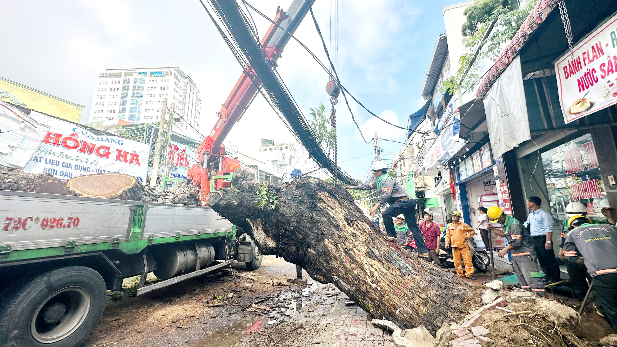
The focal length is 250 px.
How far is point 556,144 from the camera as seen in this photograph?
458 centimetres

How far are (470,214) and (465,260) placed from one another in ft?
14.8

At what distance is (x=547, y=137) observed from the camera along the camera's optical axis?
468 centimetres

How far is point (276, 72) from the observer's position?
17.3 feet

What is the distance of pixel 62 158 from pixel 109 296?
7228mm

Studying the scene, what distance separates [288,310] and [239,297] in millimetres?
1378

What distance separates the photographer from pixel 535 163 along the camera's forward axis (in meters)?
5.39

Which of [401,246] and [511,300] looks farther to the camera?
[401,246]

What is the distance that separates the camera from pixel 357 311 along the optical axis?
3902 mm

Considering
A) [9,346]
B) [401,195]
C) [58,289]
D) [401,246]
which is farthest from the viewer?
[401,195]

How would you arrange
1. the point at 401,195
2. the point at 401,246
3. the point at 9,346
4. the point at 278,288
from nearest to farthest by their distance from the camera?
the point at 9,346, the point at 401,246, the point at 401,195, the point at 278,288

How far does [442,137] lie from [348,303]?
544cm

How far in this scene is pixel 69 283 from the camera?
2.90 m

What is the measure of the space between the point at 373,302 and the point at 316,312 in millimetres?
1270

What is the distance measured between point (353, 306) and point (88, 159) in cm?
1147

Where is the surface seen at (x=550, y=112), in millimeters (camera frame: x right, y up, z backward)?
(3806, 966, -3879)

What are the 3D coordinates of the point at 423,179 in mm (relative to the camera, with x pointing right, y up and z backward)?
(7969, -408, -17016)

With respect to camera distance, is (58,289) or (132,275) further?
(132,275)

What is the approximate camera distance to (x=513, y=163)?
231 inches

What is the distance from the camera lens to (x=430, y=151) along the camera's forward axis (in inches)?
349

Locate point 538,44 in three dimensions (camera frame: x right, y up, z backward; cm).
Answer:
(320, 179, -343)

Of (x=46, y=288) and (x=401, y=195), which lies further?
(x=401, y=195)

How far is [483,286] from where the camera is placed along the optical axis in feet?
10.3
